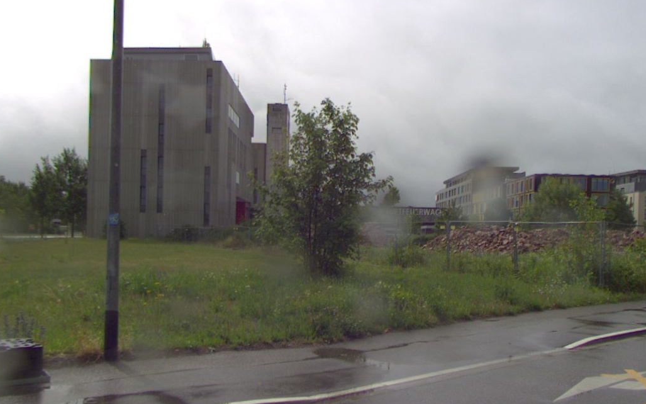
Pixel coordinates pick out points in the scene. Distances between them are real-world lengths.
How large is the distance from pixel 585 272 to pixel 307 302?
373 inches

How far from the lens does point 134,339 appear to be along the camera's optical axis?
735cm

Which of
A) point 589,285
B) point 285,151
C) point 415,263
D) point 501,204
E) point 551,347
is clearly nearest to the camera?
point 551,347

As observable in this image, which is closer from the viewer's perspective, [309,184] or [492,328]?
[492,328]

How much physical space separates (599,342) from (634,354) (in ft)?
3.39

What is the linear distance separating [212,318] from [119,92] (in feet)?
11.6

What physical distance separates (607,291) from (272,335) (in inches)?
412

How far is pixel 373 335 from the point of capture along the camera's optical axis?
9375mm

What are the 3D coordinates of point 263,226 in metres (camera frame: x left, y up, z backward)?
(1.78, -0.70, -18.70)

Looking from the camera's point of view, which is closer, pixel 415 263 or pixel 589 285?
pixel 589 285

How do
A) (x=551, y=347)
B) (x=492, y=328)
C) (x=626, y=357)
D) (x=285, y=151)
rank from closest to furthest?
1. (x=626, y=357)
2. (x=551, y=347)
3. (x=492, y=328)
4. (x=285, y=151)

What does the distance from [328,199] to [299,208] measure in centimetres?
94

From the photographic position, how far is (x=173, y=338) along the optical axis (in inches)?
297

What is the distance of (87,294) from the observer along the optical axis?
11977 millimetres

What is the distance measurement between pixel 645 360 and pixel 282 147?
1342 cm

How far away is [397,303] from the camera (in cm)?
1087

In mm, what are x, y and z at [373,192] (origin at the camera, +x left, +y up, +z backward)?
(-1498, 264, -18895)

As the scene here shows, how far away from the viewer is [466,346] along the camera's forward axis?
8.77 m

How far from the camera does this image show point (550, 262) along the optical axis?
19.1 metres

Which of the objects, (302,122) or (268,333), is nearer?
(268,333)

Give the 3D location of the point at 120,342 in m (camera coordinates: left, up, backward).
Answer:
(2.37, -1.57, -7.13)

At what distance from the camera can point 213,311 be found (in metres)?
10.3

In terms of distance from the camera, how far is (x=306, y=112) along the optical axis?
19.4 metres
